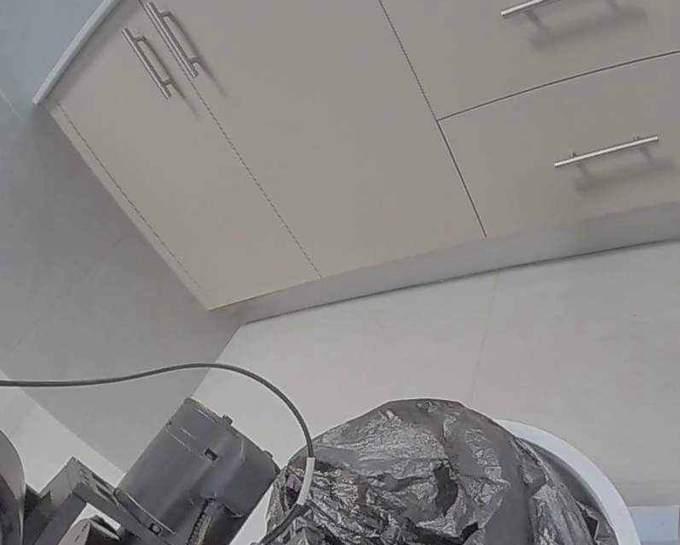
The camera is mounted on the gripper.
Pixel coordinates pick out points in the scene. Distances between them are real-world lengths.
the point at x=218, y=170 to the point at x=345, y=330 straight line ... 424 mm.
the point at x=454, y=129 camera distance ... 656 mm.
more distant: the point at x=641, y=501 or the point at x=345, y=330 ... The point at x=345, y=330.
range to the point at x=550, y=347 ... 620 mm.
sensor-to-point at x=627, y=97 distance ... 513 mm.
